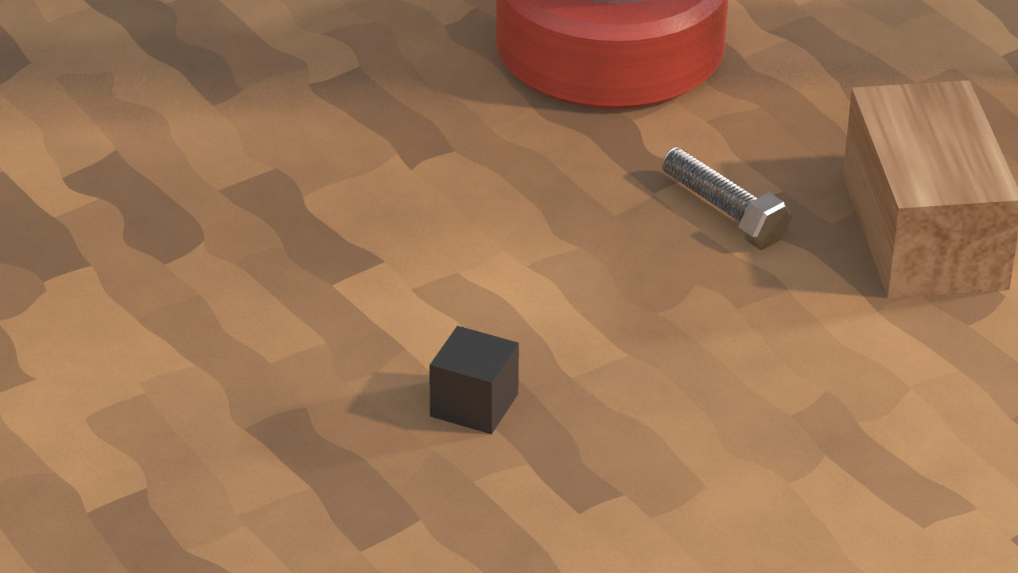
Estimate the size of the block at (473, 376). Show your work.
Real size: about 2.9 cm
Edge pixels: (460, 425), (486, 334)
Apparent size = sqrt((486 - 460)^2 + (425 - 334)^2) = 95 px
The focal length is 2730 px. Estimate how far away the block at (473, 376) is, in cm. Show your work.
Depth = focal length * real size / apparent size = 2730 * 2.9 / 95 = 83.3 cm
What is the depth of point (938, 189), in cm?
86.3
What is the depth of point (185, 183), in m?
0.92
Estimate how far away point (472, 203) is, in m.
0.92
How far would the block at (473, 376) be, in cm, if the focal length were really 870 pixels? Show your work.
Depth = focal length * real size / apparent size = 870 * 2.9 / 95 = 26.6 cm
